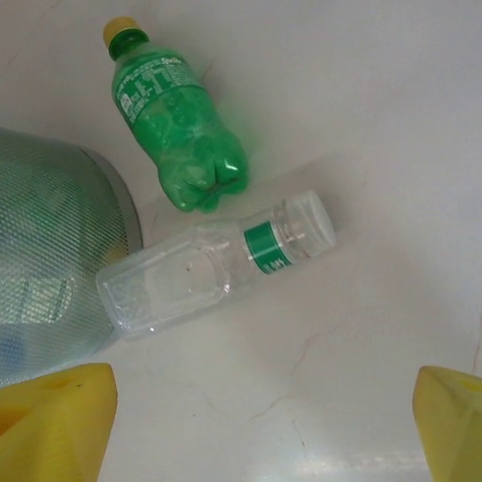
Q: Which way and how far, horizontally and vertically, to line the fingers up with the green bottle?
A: Centering the claw on the green bottle means moving it 0.065 m to the left and 0.037 m up.
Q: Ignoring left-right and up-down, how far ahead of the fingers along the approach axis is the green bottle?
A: The fingertips would come level with the green bottle after a forward move of 0.201 m.
